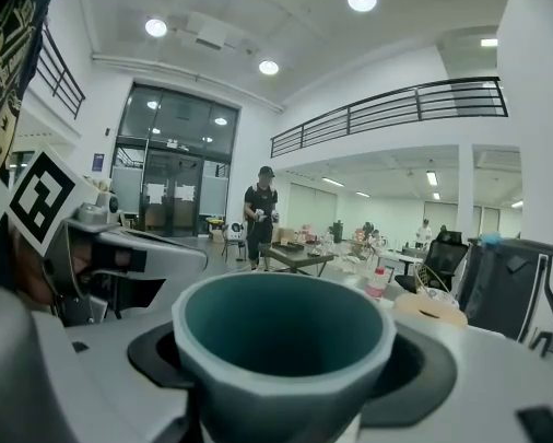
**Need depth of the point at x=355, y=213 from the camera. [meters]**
6.17 m

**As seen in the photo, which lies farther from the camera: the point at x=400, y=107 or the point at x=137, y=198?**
the point at x=137, y=198

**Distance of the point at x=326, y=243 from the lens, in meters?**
1.71 m

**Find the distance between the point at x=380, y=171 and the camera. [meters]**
3.75 m

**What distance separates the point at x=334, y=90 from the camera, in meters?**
3.64 m

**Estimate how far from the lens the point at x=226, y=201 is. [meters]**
5.52 m

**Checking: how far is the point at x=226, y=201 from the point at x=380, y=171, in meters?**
4.76 m

